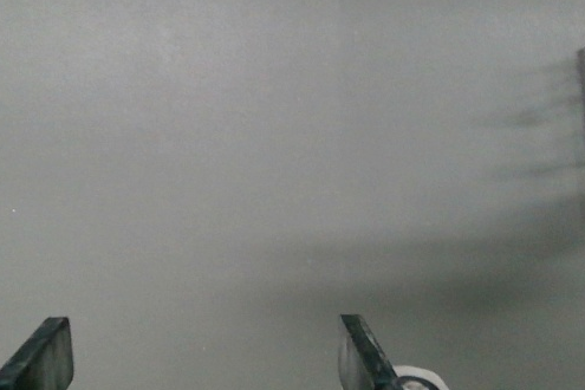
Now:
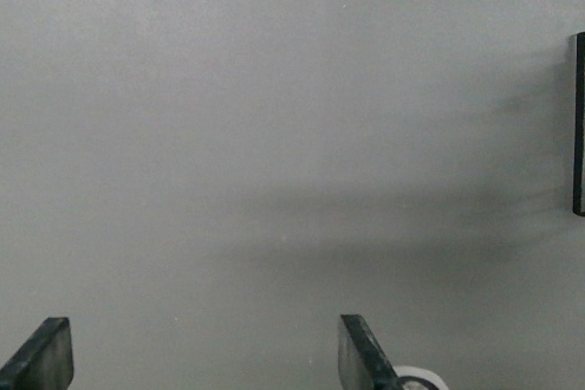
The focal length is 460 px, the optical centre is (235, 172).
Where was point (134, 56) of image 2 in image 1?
[157, 88]
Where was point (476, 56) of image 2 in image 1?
[488, 73]
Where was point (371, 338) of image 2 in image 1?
on the gripper
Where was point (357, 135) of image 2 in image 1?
[375, 155]
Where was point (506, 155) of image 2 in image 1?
[526, 169]
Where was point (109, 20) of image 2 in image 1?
[133, 56]
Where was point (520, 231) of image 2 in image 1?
[547, 245]
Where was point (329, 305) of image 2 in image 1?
hidden
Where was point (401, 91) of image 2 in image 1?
[416, 111]
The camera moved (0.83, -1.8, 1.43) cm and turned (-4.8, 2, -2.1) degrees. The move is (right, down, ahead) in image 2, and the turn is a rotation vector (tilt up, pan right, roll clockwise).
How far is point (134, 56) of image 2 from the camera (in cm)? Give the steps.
Same point in image 1: (157, 88)
Lens distortion: small
Without the rotation = (157, 88) rotated by (4.8, -2, 2.1) degrees = (143, 44)
Shift in y = 44 - 56 = -12 px
Pixels from centre = 44 - 172 = -128 px
Depth = (focal length × move down - pixels from centre × move ahead) / shift = (460 × (-1.8) - (-128) × 1.43) / (-12) = (-828 - (-183.04)) / (-12) = -644.96 / (-12) = 53.7 cm
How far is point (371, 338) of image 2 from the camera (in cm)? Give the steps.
Same point in image 1: it moves with the camera, so can't triangulate
Depth ≈ 13.0 cm
